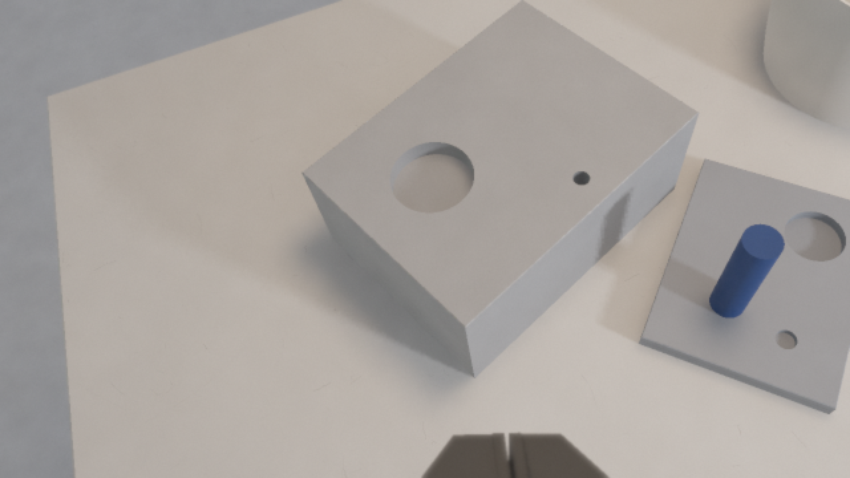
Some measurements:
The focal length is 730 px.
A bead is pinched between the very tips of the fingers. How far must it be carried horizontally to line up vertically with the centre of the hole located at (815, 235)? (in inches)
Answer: About 8.4 inches
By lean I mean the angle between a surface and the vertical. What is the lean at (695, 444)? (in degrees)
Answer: About 90°
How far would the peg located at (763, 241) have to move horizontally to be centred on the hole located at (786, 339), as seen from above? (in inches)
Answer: About 1.2 inches
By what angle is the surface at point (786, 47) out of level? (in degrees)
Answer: About 85°
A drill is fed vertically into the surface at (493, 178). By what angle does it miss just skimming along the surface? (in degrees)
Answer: About 90°
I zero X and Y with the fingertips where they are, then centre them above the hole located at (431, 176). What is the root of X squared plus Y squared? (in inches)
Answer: About 6.4 inches
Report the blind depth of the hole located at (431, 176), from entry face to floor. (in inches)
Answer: About 0.4 inches
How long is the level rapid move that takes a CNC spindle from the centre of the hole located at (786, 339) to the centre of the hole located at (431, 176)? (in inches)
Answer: About 6.6 inches
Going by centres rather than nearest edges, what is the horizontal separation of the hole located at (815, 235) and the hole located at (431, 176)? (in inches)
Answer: About 7.1 inches
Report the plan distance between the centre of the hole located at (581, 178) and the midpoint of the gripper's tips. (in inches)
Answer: About 6.2 inches
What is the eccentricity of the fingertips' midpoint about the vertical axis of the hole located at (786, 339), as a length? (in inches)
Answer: About 6.3 inches
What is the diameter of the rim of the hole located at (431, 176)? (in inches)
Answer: About 1.5 inches
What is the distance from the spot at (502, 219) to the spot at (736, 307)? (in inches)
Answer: About 4.5 inches
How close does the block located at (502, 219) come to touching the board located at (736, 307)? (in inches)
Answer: About 0.4 inches
